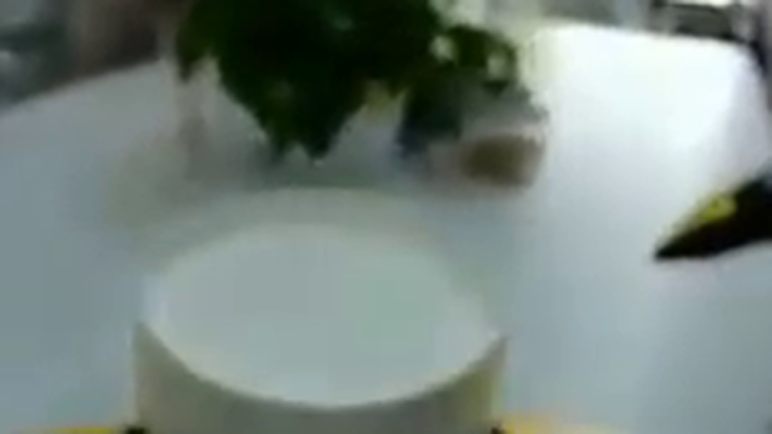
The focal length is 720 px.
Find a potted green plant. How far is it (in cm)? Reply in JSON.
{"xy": [322, 38], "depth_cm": 70.9}
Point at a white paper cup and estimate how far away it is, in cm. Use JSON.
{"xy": [322, 358], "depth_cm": 8.6}
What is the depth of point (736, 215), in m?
0.287
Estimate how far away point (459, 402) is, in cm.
8.3
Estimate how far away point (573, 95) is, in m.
1.186
